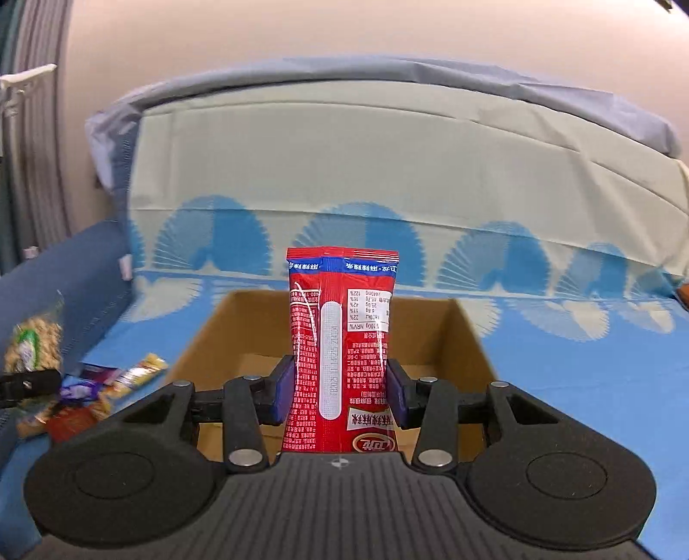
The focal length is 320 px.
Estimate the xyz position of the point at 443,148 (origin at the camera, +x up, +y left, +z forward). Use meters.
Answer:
(0.274, -0.200, 0.568)

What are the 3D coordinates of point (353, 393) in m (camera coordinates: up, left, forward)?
(-0.043, -0.005, 0.127)

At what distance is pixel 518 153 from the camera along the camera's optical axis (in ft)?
1.832

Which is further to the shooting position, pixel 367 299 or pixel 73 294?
pixel 73 294

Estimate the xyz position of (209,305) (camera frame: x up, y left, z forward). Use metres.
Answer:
(-0.033, 0.262, 0.605)

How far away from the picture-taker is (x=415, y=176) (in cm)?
58.4

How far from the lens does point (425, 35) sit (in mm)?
586

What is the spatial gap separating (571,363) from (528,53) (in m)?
0.766

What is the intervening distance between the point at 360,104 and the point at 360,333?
0.561 metres

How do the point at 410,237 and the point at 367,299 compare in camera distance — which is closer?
the point at 367,299

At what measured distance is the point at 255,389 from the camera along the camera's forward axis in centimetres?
9.7

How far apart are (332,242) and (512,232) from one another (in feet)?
1.242

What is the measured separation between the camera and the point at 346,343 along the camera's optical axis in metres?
0.136

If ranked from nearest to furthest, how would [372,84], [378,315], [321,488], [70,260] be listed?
[321,488], [378,315], [70,260], [372,84]

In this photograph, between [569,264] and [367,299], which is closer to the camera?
[367,299]

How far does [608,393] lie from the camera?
0.361 meters

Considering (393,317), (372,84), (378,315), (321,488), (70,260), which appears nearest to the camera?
(321,488)

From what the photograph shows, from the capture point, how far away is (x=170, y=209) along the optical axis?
23.71 inches

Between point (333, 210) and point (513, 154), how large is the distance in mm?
399

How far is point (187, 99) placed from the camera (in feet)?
1.832

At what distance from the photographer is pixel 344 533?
0.039 meters

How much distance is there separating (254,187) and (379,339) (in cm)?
54.1

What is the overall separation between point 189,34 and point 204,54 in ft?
0.306
